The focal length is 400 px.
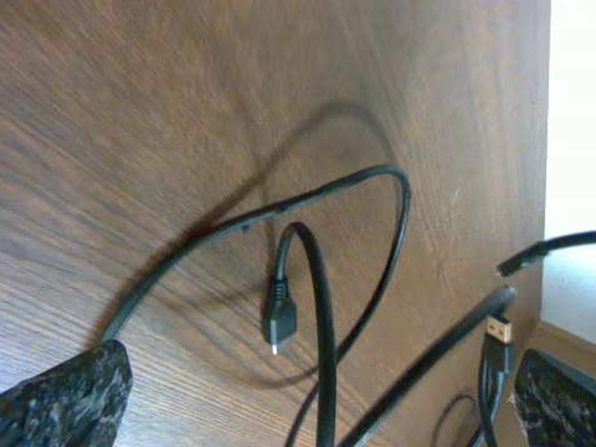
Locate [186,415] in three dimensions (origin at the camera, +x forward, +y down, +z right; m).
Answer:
(0.227, 0.106, -0.061)

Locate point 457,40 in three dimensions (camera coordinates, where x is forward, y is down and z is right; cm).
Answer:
(27.5, -13.0, 11.3)

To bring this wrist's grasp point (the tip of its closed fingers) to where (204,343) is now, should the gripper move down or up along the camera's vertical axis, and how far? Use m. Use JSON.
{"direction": "down", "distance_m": 0.029}

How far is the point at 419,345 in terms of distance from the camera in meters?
0.427

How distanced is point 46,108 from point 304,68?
0.111 metres

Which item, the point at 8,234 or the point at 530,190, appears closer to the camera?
the point at 8,234

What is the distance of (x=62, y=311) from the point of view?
16.2 cm

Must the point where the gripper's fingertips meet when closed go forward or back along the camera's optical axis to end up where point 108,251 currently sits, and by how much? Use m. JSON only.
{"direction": "forward", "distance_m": 0.071}

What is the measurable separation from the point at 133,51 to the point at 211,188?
6.3cm

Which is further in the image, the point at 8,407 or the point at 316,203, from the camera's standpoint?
the point at 316,203

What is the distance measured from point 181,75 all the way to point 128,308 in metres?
0.100

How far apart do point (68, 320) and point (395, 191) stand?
213mm

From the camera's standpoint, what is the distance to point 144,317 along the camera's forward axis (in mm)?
187

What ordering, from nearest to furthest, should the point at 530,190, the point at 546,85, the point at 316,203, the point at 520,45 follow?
1. the point at 316,203
2. the point at 520,45
3. the point at 546,85
4. the point at 530,190

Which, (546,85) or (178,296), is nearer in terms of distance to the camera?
(178,296)

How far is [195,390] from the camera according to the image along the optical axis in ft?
0.739

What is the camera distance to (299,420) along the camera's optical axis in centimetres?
30.3

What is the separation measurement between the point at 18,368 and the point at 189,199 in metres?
0.090

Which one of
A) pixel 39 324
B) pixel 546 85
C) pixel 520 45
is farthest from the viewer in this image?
pixel 546 85

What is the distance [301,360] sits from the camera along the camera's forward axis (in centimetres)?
28.3

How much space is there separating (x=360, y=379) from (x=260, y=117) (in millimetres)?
263

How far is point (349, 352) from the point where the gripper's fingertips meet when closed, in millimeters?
244

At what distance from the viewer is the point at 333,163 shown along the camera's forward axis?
0.235 metres

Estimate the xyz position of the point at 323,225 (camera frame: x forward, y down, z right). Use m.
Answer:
(0.249, 0.001, 0.016)

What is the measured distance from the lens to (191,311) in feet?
0.669

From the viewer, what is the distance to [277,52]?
0.185 metres

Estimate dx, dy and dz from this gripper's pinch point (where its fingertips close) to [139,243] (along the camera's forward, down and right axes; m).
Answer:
(0.079, -0.025, -0.073)
